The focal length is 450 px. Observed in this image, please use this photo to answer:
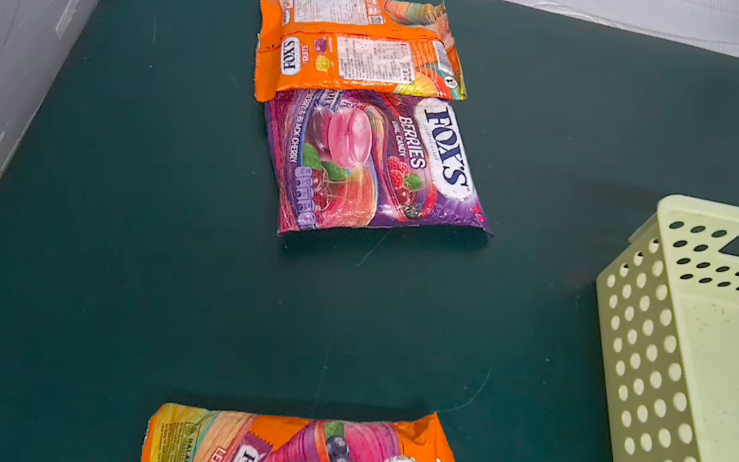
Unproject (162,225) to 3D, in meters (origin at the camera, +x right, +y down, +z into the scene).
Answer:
(-0.139, -0.002, 0.307)

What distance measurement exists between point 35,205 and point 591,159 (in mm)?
421

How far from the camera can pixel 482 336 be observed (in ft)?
0.975

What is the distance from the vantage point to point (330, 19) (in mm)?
390

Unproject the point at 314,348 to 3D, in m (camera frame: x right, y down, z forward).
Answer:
(-0.035, 0.070, 0.279)

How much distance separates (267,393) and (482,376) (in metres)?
0.136

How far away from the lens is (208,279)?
0.293 meters

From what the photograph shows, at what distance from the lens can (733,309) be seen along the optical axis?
1.063ft

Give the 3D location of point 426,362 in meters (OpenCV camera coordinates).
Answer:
(0.037, 0.080, 0.284)

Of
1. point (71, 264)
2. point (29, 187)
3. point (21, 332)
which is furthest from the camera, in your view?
point (29, 187)

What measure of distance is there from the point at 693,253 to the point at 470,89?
0.216 m

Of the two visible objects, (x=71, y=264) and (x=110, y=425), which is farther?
(x=71, y=264)

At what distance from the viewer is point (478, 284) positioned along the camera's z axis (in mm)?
317

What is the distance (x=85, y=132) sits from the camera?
0.335 meters

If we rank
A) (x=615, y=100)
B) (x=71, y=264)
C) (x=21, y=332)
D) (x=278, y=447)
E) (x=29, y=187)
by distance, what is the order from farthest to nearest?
(x=615, y=100) → (x=29, y=187) → (x=71, y=264) → (x=21, y=332) → (x=278, y=447)

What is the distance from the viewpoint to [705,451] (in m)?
0.193

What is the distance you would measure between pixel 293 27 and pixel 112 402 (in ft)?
0.945

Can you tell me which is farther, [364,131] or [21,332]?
[364,131]

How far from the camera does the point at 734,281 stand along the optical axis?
307mm

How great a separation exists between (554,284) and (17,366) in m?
0.344

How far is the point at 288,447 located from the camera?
23.1cm

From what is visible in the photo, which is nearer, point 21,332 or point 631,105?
point 21,332

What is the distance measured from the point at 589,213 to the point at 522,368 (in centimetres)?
14.2
